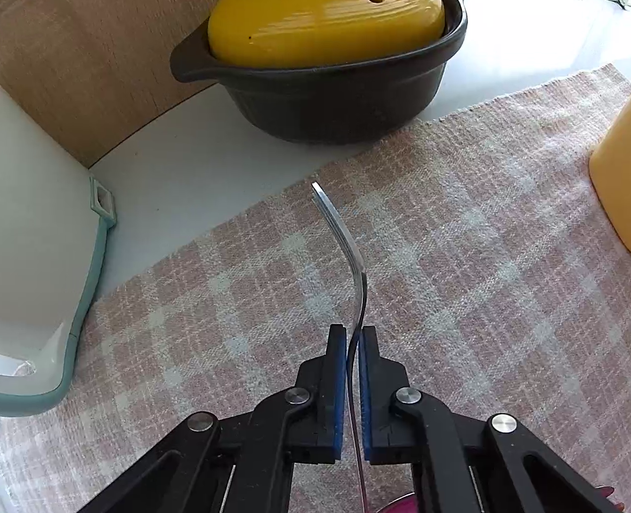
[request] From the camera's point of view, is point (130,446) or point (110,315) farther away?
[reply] point (110,315)
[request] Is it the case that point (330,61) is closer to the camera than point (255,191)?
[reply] yes
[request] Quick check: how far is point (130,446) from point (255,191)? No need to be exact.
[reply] 188 mm
